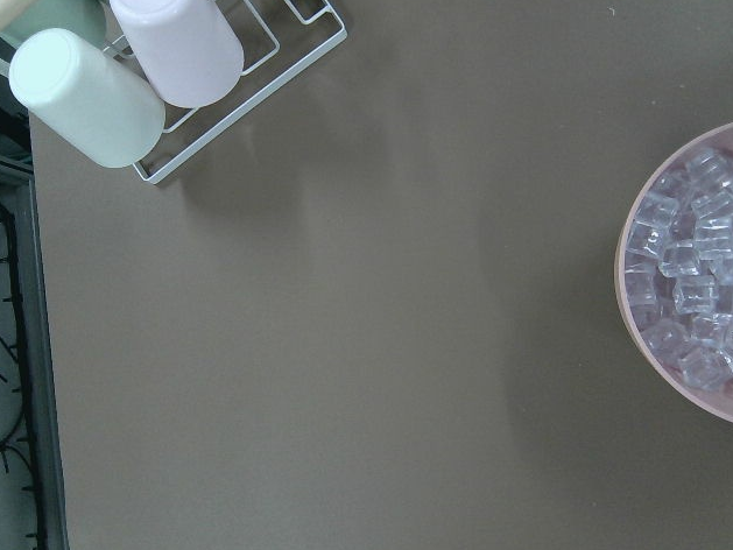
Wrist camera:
Q: what depth is the surface at [347, 316] at
(Unit: cm)
A: 47 cm.
Q: how far away is the surface at [230, 214] from the camera in this shot
(Unit: cm)
A: 49 cm.
Q: What's the distance to the surface at [187, 16] from the camera position, in cm?
A: 35 cm.
Q: Is it the case that the surface at [50, 319] lies farther from the camera than the surface at [661, 430]? Return a boolean.
A: True
